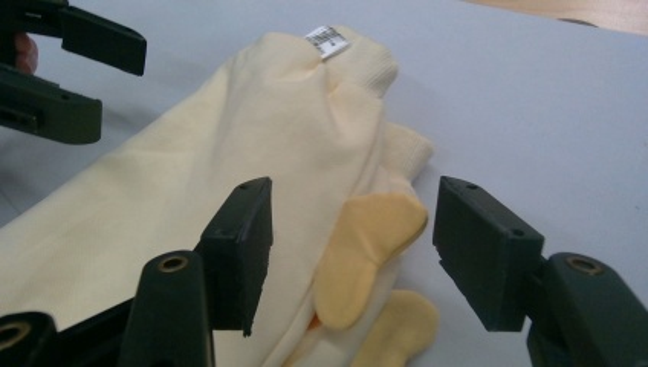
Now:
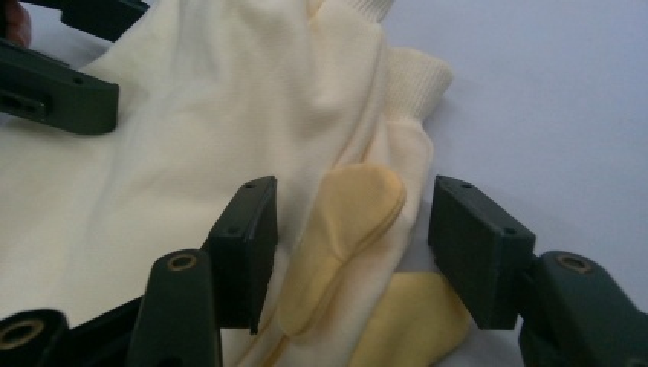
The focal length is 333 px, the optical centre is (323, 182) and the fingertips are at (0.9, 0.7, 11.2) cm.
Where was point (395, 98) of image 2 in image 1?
[393, 162]
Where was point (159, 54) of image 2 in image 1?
[209, 117]
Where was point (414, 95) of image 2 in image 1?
[408, 162]
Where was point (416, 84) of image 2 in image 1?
[409, 154]
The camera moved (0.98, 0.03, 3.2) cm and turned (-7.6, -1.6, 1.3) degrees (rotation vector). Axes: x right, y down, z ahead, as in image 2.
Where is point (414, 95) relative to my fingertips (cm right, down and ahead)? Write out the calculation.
Same point in image 1: (408, 162)
Lens distortion: small
With the camera's turn undone = (408, 162) rotated by (7.6, 1.6, -1.3) degrees = (419, 115)
Disparity in y = 115 - 95 = 20 px
Pixels from centre = 115 - 182 = -67 px
Depth = (focal length * move down - pixels from centre * move ahead) / disparity = (333 * 0.03 - (-67) * 3.2) / 20 = (9.99 - (-214.4)) / 20 = 224.39 / 20 = 11.2 cm
Right of the camera = (x - centre x) * depth / focal length = (414 - 323) * 11.2 / 333 = 3.1 cm
Down from the camera = (y - centre y) * depth / focal length = (95 - 182) * 11.2 / 333 = -2.9 cm
From the fingertips = (right, down, depth) - fingertips = (3.1, -2.9, 11.2) - (0.9, 0.7, 11.2) = (2.2, -3.6, 0.0) cm
Is that point where the fingertips would close? no
